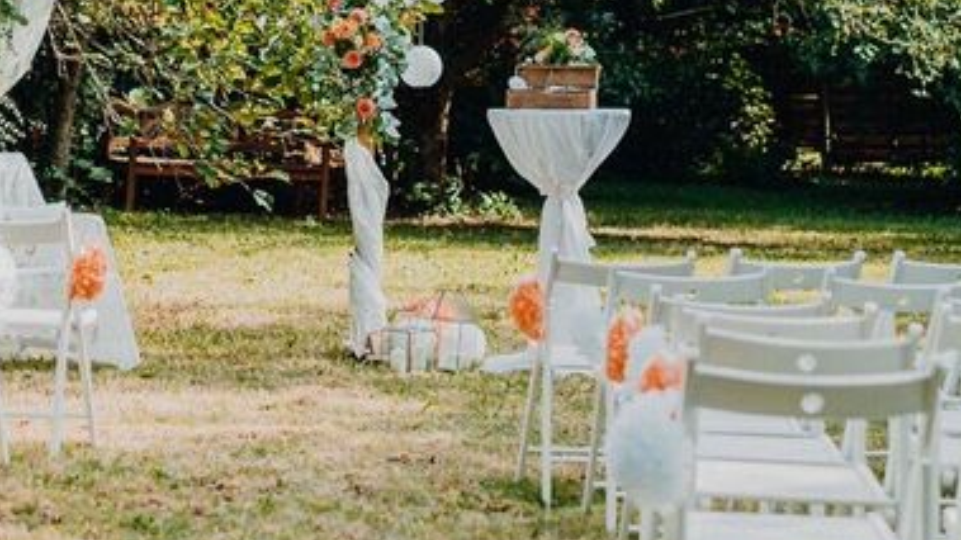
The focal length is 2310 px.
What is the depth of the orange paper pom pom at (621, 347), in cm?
663.3
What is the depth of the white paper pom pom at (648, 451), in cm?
477.3
